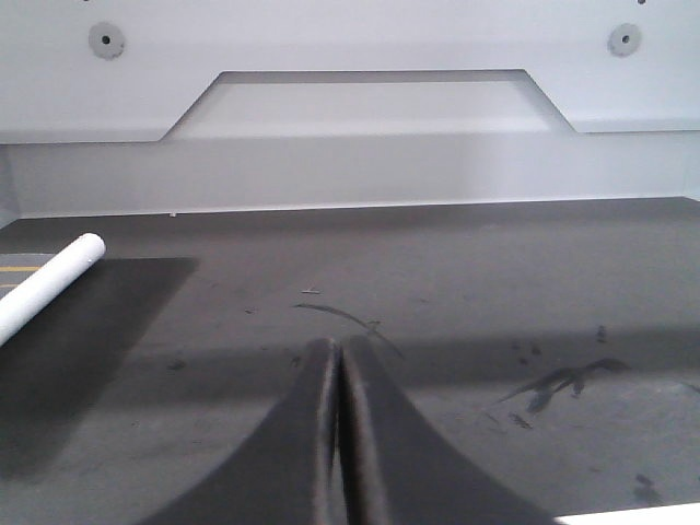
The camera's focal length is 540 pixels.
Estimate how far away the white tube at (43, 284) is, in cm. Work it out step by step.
Physical size: about 3.4 cm
Endpoints: (34, 273), (55, 297)
Size in pixels = sqrt((55 - 34)^2 + (297 - 273)^2) = 32 px
Depth = focal length * physical size / size in pixels = 540 * 3.4 / 32 = 57.4 cm
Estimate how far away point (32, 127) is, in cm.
89.5
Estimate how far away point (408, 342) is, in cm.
51.7
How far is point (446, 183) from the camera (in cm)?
101.1
